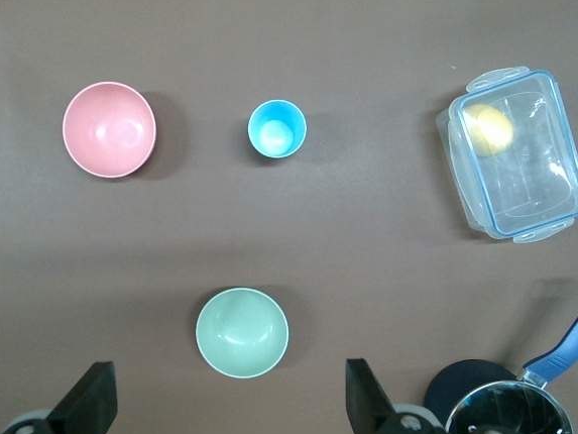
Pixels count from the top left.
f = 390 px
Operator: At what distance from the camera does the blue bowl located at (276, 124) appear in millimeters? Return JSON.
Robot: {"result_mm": 585}
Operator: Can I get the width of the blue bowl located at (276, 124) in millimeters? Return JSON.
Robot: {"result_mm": 82}
